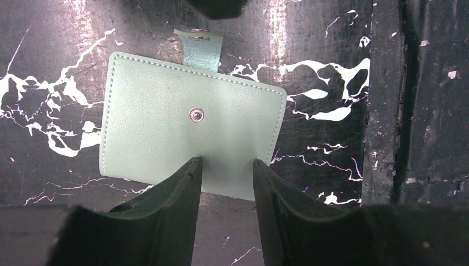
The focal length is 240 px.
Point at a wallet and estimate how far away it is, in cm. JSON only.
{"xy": [186, 112], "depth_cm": 15.0}
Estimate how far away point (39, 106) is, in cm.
15.3
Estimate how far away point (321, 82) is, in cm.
15.4
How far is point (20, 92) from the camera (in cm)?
15.1
